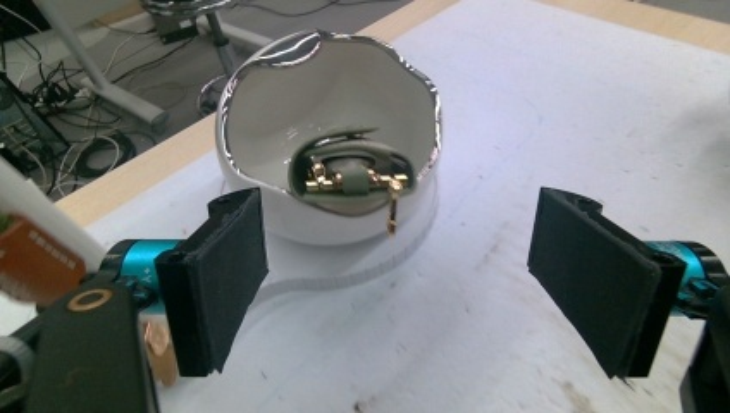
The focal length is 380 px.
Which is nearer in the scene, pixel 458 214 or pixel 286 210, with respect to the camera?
pixel 286 210

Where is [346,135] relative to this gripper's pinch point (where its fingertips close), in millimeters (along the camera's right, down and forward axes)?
(-19, -43, 72)

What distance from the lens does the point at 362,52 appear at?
24.5cm

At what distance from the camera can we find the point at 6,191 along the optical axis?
12.3 cm

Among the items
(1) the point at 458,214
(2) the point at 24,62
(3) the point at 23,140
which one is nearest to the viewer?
(1) the point at 458,214

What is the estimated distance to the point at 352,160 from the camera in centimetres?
18.0

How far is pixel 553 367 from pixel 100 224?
0.334m

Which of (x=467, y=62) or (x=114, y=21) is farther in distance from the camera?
(x=114, y=21)

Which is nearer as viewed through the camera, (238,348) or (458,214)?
(238,348)

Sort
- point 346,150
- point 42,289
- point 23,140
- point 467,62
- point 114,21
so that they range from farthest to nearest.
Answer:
point 114,21 → point 23,140 → point 467,62 → point 346,150 → point 42,289

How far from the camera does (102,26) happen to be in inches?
75.00

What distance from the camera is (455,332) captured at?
0.222m

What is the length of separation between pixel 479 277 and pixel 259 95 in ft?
0.590

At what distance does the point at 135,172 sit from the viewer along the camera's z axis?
348mm

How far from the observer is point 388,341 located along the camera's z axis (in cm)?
22.1

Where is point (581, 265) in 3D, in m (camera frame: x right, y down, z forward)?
(0.050, 0.014, 0.086)

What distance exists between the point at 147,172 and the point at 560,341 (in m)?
0.358

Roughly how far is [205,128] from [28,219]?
27.3cm

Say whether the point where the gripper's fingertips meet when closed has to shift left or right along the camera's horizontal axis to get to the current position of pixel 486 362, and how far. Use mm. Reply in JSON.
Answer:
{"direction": "right", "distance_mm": 59}

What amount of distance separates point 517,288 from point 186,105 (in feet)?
4.955

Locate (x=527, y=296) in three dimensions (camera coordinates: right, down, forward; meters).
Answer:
(0.101, 0.056, 0.233)

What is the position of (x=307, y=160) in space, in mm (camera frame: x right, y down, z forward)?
(-28, -22, 180)

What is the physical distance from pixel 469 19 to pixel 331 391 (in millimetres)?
439

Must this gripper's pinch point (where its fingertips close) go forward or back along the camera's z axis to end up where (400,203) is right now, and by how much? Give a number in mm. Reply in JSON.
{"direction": "forward", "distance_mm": 93}

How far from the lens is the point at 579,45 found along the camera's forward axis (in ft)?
1.334

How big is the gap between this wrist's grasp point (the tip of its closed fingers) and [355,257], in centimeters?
13.4

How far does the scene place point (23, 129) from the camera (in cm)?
118.3
